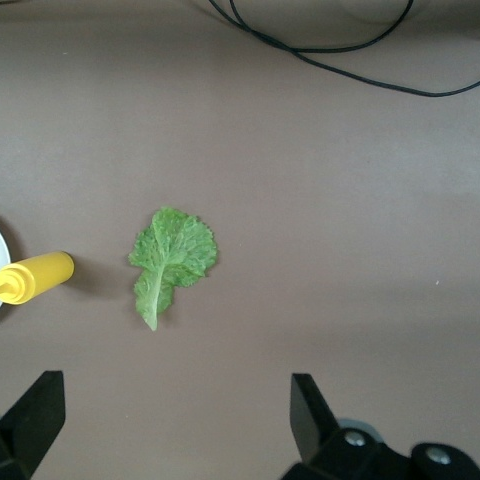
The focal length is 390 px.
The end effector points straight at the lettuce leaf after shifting 2.9 centimetres to the left and 0.2 centimetres up.
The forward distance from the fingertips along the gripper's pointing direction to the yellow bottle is 26.7 centimetres.
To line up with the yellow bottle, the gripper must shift left.
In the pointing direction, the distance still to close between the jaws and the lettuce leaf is 39.8 centimetres.
